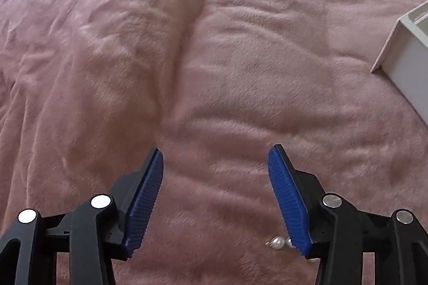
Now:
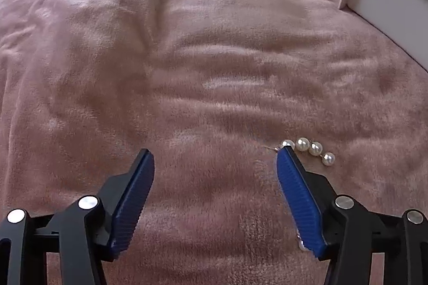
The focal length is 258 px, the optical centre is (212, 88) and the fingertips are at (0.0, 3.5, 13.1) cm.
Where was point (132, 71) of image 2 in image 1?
[142, 139]
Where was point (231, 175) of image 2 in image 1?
[220, 264]
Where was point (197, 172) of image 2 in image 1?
[190, 255]
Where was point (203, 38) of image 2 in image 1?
[217, 112]
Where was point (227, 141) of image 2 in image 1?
[223, 230]
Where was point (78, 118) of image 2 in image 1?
[89, 186]
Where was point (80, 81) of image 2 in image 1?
[90, 146]
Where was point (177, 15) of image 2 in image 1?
[193, 75]
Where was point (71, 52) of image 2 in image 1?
[83, 111]
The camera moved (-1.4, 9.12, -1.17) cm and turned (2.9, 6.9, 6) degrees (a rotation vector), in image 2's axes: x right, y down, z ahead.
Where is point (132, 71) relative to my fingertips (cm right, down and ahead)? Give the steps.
Match in image 1: (142, 139)
Lens distortion: small
Corrected for the turn = (142, 139) rotated by (-2.9, -6.9, -6) degrees = (113, 164)
Disparity in y = 164 − 71 = 93 px
Pixels from centre = 164 − 88 = 76 px
Depth = (focal length × move down − pixels from centre × move ahead) / disparity = (258 × 9.12 − 76 × (-1.17)) / 93 = (2352.96 − (-88.92)) / 93 = 2441.88 / 93 = 26.3 cm
Right of the camera ≈ -8.4 cm
Down from the camera ≈ -1.7 cm
From the fingertips = (right, down, depth) − fingertips = (-8.4, -1.7, 26.3) − (0.0, 3.5, 13.1) = (-8.4, -5.2, 13.2) cm
Between the fingers? no
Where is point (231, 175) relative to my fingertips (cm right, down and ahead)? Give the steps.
Match in image 1: (220, 264)
Lens distortion: too large to triangulate
Depth ≈ 19.0 cm
Right of the camera ≈ 1.4 cm
Down from the camera ≈ 6.7 cm
From the fingertips = (right, down, depth) − fingertips = (1.4, 6.7, 19.0) − (0.0, 3.5, 13.1) = (1.4, 3.2, 5.9) cm
Between the fingers? no
